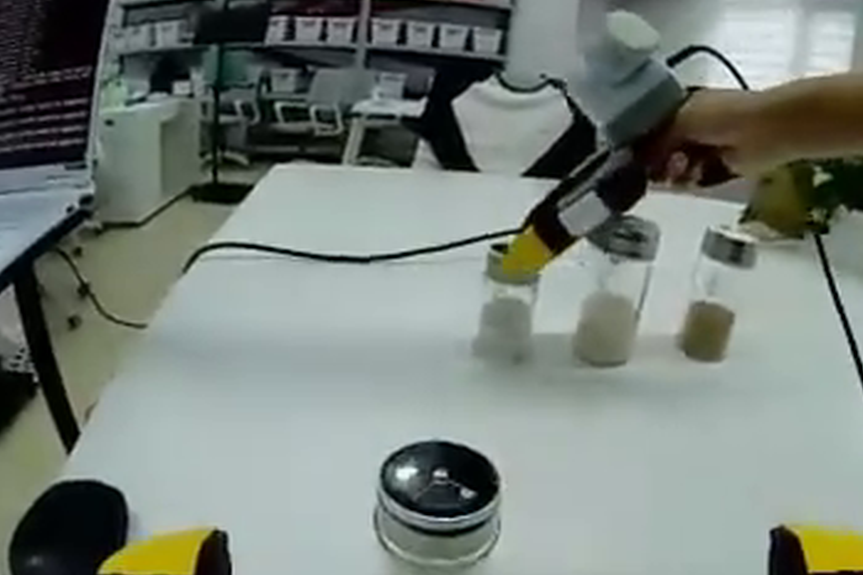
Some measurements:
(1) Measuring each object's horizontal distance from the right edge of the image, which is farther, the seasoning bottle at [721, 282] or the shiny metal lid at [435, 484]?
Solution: the shiny metal lid
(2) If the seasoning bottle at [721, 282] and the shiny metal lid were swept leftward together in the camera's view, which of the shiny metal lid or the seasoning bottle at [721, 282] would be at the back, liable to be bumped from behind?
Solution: the seasoning bottle
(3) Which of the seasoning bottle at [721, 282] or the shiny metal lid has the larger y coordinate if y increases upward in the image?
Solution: the seasoning bottle
